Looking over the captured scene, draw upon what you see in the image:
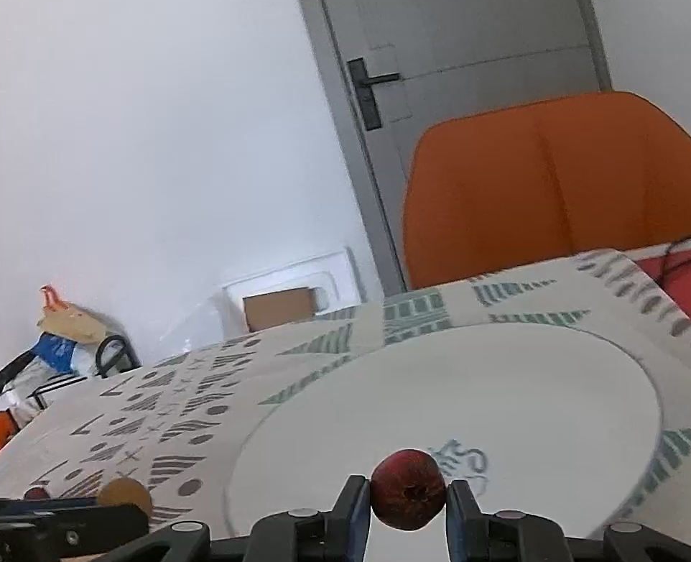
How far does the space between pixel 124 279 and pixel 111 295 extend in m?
0.093

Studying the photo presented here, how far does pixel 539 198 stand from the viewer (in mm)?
738

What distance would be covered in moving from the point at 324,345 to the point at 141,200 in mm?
1561

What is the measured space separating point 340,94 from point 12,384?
1.631m

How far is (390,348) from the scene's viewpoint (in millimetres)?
334

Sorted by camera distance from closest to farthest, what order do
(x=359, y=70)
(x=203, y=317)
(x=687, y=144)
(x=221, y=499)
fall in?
(x=221, y=499) < (x=687, y=144) < (x=359, y=70) < (x=203, y=317)

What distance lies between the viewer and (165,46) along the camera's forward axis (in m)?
1.648

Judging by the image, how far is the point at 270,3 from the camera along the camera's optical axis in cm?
157.5

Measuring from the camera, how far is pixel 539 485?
0.216 meters

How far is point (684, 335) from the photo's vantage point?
0.273 meters

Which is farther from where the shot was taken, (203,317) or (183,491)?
(203,317)

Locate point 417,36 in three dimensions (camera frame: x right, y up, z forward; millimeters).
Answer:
(202, 774, 1555)

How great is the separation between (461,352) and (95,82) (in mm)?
1873

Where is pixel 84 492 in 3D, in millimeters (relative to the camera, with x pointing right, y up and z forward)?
(-202, -149, 348)

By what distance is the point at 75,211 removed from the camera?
185.2 cm

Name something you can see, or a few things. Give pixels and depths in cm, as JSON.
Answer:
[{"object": "white plate", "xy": [469, 391], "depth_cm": 29.6}, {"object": "small dark red fruit", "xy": [408, 488], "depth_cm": 11.9}, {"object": "grey door", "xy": [455, 31], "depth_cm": 153.5}]

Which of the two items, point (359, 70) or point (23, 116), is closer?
point (359, 70)

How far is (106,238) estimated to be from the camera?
1.874 m
